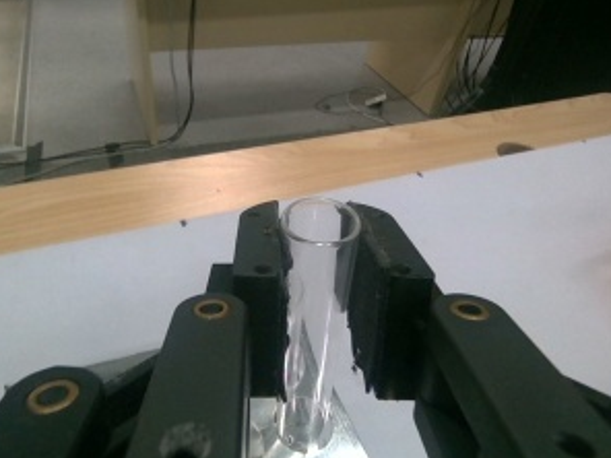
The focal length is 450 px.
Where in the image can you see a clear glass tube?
(314, 306)

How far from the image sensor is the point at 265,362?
84mm

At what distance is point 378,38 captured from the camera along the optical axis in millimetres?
1664

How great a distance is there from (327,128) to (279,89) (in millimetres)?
368

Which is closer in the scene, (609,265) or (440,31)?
(609,265)

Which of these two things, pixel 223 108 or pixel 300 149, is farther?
pixel 223 108

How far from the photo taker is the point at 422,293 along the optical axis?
81mm

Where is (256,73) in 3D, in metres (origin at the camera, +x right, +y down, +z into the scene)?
(-0.230, -0.727, 2.085)

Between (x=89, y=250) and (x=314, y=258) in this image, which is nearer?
(x=314, y=258)

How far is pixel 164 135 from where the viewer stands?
1.595m

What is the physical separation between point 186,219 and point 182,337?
282mm

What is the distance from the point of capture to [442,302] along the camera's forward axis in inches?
3.03

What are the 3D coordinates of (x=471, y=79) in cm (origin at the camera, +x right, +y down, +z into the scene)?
(64.9, -59.0, 183.2)

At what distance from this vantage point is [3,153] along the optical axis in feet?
4.640

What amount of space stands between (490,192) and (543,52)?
1201 millimetres

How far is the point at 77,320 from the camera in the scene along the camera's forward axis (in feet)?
0.769

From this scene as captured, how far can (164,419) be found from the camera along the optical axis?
0.050 m

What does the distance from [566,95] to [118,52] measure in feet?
6.233
